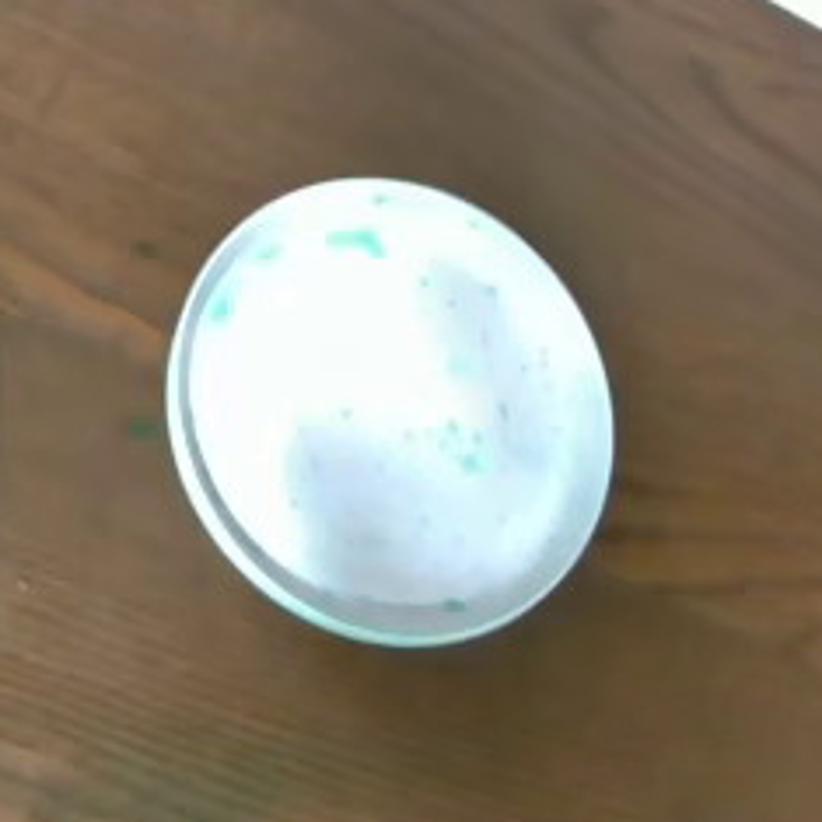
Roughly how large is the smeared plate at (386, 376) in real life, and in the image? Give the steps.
Physical span ~ 18.8 cm
Edges: (390, 183), (390, 645)
Span in pixels = 645 - 183 = 462 px
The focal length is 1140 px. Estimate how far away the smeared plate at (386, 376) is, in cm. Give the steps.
Depth = focal length * physical span / span in pixels = 1140 * 18.8 / 462 = 46.4 cm
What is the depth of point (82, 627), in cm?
40.8
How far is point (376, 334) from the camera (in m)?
0.467
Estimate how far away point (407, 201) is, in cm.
47.1
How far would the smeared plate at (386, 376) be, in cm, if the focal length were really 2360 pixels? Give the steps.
Depth = focal length * physical span / span in pixels = 2360 * 18.8 / 462 = 96.0 cm
